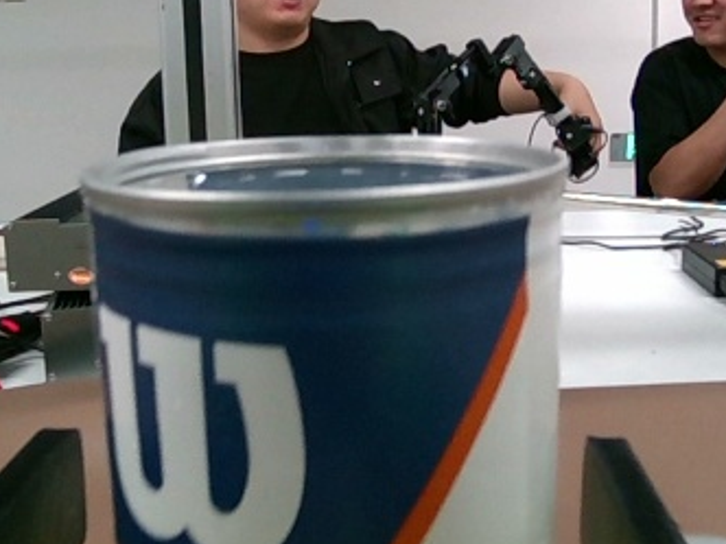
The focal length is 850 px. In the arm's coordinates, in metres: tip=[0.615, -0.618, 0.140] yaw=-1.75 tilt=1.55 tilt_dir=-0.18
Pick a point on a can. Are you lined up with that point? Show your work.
Can: pixel (326, 309)
Where the gripper would land if it went straight down: (336, 495)
Gap right in the picture ≈ 0.003 m
Gap up in the picture ≈ -0.056 m (measured parallel to the ground, though from here the point appears above the landing spot)
Picture right, in the arm's axes = (cos(yaw), sin(yaw)) = (cos(-1.75), sin(-1.75)) = (-0.178, -0.984)
Picture up, in the arm's axes = (-sin(yaw), cos(yaw)) = (0.984, -0.178)
Move = gap right * picture right + gap up * picture up = 0.003 * (-0.178, -0.984) + (-0.056) * (0.984, -0.178) = (-0.056, 0.007) m
Goal = tip + move = (0.615, -0.618) + (-0.056, 0.007) = (0.559, -0.611) m
Distance to move = sqrt((-0.056)^2 + 0.007^2) = 0.056 m
Lined up (within 0.02 m)? 0.056 >= 0.02, so no
